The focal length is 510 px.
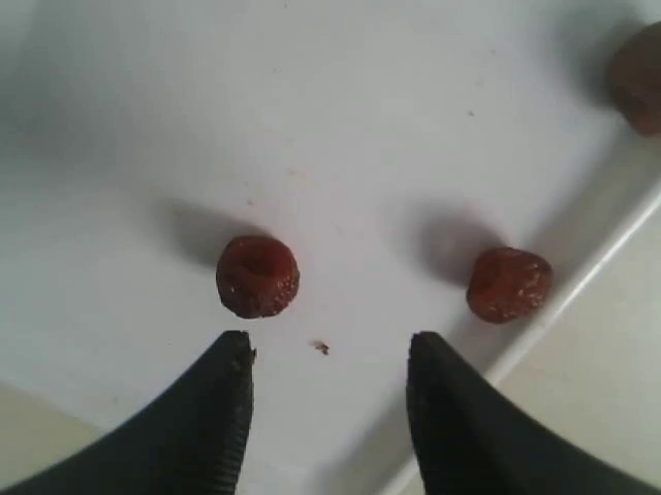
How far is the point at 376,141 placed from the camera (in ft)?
0.483

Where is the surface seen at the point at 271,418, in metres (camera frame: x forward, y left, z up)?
(0.184, 0.021, -0.069)

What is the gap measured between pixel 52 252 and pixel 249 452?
99 millimetres

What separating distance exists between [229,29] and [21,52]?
0.187 feet

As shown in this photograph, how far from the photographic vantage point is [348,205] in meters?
0.154

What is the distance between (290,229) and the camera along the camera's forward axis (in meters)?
0.158

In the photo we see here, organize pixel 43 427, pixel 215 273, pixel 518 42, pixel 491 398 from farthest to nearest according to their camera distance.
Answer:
pixel 43 427 > pixel 215 273 > pixel 518 42 > pixel 491 398

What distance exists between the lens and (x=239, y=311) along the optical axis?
5.76 inches

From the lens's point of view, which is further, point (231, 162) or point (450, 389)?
point (231, 162)

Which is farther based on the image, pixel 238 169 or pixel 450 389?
pixel 238 169

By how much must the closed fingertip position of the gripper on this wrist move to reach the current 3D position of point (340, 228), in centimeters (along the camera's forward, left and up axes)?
(3.7, -0.4, 3.2)

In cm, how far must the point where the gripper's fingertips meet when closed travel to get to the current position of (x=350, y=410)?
7.2

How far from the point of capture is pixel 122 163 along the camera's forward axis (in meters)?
0.150

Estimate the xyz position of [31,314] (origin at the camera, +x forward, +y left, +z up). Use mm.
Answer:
(169, 98, -28)

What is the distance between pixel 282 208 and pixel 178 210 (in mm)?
32

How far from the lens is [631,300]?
16.7 centimetres

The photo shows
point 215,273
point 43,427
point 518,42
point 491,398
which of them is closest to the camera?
point 491,398

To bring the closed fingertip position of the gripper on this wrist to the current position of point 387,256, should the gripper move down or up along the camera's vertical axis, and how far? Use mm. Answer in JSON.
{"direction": "up", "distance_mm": 23}

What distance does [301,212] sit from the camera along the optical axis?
15.6cm

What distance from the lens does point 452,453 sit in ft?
0.283

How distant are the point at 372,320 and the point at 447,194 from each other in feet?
0.160

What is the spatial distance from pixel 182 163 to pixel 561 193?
113 millimetres

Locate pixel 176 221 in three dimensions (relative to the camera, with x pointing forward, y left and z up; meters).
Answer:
(0.157, 0.047, 0.002)

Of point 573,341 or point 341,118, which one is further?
point 573,341

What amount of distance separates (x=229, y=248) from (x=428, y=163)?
63 millimetres

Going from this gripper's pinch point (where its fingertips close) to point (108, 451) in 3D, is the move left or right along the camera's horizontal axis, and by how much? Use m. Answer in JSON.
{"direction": "left", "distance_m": 0.029}

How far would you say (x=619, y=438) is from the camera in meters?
0.187
